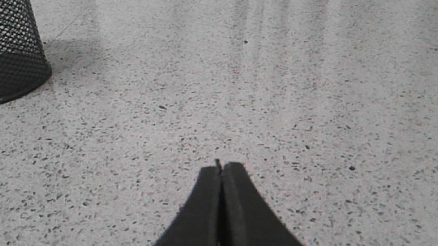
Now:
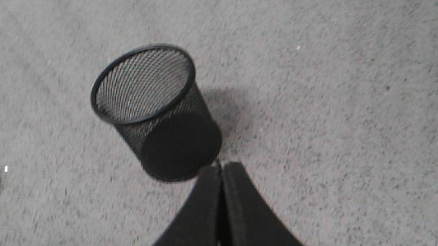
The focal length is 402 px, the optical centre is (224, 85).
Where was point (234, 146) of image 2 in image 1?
[64, 80]
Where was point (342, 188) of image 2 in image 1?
[183, 108]
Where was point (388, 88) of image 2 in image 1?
[247, 42]
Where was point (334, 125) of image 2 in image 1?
[187, 64]
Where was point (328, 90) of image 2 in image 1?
[186, 42]
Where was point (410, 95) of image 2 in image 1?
[267, 46]
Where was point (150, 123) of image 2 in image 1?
out of view
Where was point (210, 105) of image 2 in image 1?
[48, 51]
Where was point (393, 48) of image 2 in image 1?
[256, 18]
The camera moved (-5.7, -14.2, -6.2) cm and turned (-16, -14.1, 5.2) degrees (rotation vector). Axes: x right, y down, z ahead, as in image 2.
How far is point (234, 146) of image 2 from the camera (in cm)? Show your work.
Match in image 1: (64, 80)
Lens distortion: small
With the camera's turn undone = (64, 80) rotated by (16, 14.1, -5.2) degrees = (162, -22)
Disparity in y = -22 − 146 = -168 px
Pixels from centre = -22 − 85 = -107 px
Depth = (focal length × move down − pixels from centre × move ahead) ÷ disparity = (402 × (-14.2) − (-107) × (-6.2)) ÷ (-168) = (-5708.4 − 663.4) ÷ (-168) = -6371.8 ÷ (-168) = 37.9 cm
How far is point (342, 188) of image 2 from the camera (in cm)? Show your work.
Match in image 1: (183, 108)
Lens distortion: small
With the camera's turn undone = (183, 108) rotated by (16, 14.1, -5.2) degrees = (280, -7)
Disparity in y = -7 − 188 = -195 px
Pixels from centre = -7 − 85 = -92 px
Depth = (focal length × move down − pixels from centre × move ahead) ÷ disparity = (402 × (-14.2) − (-92) × (-6.2)) ÷ (-195) = (-5708.4 − 570.4) ÷ (-195) = -6278.8 ÷ (-195) = 32.2 cm
